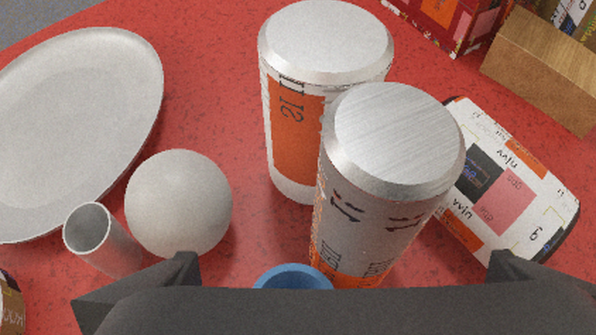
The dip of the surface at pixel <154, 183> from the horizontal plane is 10°.
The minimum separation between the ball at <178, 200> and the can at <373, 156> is 2 in.
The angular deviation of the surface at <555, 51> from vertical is 90°.
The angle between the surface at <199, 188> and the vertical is 52°.
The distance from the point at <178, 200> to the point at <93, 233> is 3 in.
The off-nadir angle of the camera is 32°.
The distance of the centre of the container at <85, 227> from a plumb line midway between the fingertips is 6 in.
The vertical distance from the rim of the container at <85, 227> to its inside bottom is 2 in.
